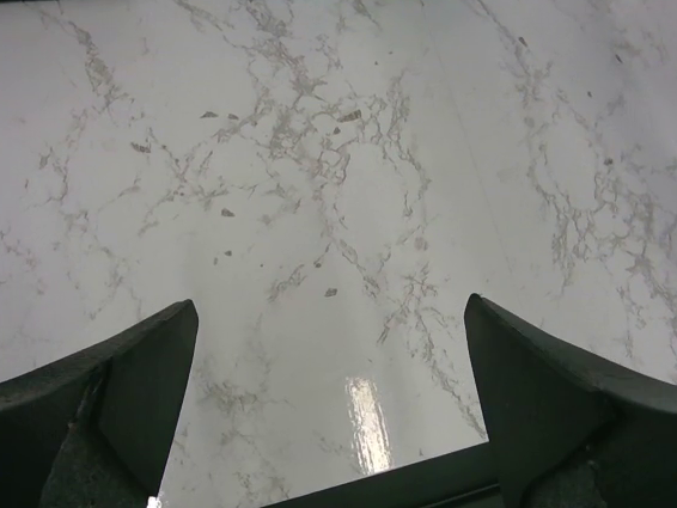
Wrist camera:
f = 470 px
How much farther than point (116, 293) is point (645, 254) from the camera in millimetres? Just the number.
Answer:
129
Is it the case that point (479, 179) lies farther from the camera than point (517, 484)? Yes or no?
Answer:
Yes
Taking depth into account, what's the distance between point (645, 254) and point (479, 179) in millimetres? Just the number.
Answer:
188
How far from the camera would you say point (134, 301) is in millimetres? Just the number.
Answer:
338
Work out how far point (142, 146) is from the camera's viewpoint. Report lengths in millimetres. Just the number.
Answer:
376
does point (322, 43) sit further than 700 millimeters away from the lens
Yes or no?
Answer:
No
